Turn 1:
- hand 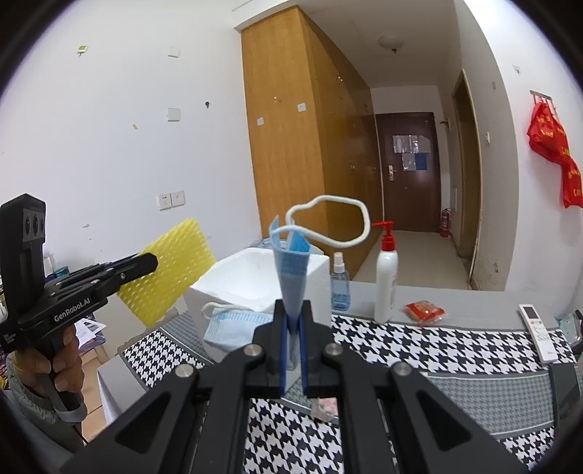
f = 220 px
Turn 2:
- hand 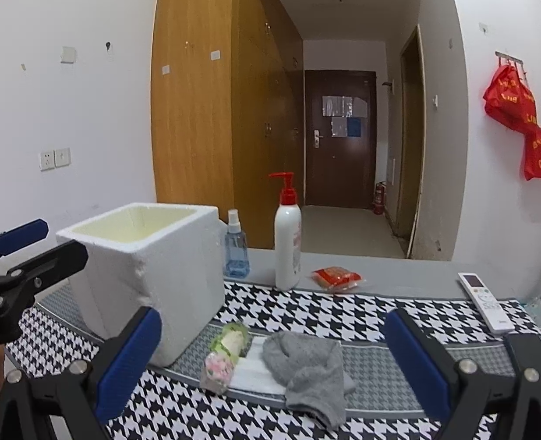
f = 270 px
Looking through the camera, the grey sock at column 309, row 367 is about 0.25 m away.
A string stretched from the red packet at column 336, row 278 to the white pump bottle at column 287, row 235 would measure 0.12 m.
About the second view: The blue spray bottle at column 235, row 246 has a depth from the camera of 0.50 m.
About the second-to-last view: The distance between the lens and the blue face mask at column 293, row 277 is 0.09 m.
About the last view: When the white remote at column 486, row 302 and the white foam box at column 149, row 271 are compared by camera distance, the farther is the white remote.
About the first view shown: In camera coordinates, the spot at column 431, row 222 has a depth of 3.24 m.
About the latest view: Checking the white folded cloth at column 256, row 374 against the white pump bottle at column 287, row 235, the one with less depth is the white folded cloth.
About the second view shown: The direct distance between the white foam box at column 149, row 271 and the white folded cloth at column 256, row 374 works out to 0.16 m.
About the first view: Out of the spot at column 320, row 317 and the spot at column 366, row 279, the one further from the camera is the spot at column 366, row 279.
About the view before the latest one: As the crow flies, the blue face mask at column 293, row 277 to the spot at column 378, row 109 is 4.08 m.
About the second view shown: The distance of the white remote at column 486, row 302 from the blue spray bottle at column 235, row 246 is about 0.47 m.
